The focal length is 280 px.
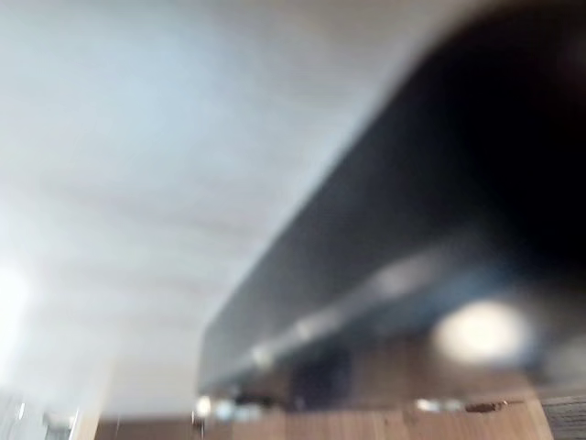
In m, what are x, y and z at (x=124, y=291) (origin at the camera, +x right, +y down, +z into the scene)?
(-0.070, 0.026, 0.120)

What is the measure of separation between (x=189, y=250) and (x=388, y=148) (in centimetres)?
8.6

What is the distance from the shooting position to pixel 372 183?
0.071 m

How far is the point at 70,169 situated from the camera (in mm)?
72

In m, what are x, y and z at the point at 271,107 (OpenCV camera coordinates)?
(-0.004, -0.031, 0.069)

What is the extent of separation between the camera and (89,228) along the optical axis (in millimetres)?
96

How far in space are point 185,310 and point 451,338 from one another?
11.4 centimetres

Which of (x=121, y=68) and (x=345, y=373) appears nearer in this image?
(x=121, y=68)

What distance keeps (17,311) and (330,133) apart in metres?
0.132

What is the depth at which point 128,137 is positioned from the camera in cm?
7.3

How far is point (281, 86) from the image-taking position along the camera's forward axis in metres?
0.063

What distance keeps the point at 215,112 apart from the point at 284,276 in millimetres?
56

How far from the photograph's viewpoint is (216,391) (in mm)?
132

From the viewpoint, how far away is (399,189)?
68mm

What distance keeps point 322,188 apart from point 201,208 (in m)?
0.049

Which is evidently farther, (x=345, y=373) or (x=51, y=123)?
(x=345, y=373)

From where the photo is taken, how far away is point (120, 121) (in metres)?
0.069

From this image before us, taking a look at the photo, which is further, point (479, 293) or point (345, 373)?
point (345, 373)

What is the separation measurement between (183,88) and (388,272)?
0.225 ft

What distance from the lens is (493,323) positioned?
0.055 metres

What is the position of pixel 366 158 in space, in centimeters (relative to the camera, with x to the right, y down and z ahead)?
(2.0, -1.8, 6.9)
